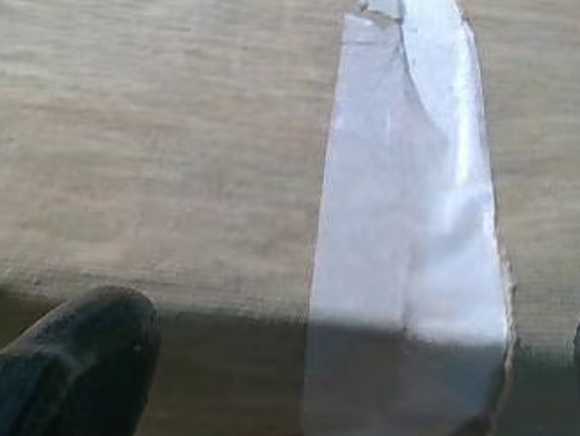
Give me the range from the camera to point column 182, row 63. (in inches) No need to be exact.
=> That's 9 in.
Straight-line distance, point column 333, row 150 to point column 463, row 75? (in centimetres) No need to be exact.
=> About 6 cm, straight-line.
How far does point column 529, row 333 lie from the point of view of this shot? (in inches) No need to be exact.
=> It's roughly 6 in from the lens.
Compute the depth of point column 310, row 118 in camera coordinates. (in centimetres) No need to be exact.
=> 21 cm or so.
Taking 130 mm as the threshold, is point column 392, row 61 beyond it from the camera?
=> Yes
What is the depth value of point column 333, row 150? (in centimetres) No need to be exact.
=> Looks like 20 cm.
